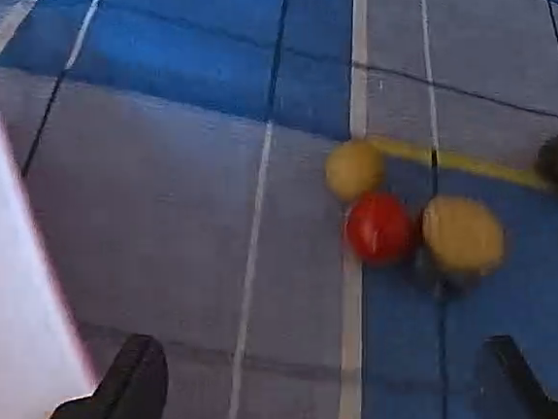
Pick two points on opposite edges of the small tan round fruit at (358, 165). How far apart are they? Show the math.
Physical span: about 2.5 cm
Endpoints: (328, 185), (380, 152)
Span in pixels = sqrt((380 - 328)^2 + (185 - 152)^2) = 62 px
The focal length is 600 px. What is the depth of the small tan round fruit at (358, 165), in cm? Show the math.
Depth = focal length * physical span / span in pixels = 600 * 2.5 / 62 = 24.2 cm
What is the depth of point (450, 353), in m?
0.222
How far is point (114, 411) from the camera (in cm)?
8.0
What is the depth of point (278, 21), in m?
0.297
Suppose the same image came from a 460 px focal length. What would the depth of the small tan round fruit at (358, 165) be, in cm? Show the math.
Depth = focal length * physical span / span in pixels = 460 * 2.5 / 62 = 18.5 cm
